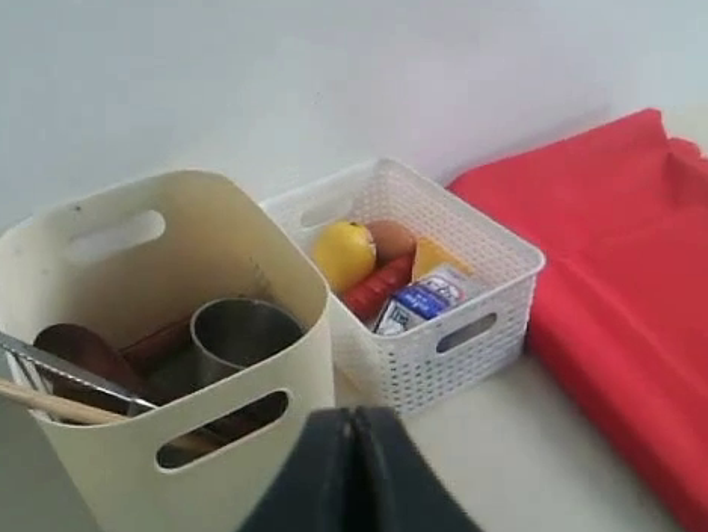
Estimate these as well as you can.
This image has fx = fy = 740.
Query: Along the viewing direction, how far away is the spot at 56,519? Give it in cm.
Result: approximately 49.2 cm
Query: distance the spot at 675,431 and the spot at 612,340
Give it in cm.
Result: approximately 9.2 cm
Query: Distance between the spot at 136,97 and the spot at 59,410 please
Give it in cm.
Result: approximately 24.6 cm
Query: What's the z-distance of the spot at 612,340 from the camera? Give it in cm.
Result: approximately 56.4 cm
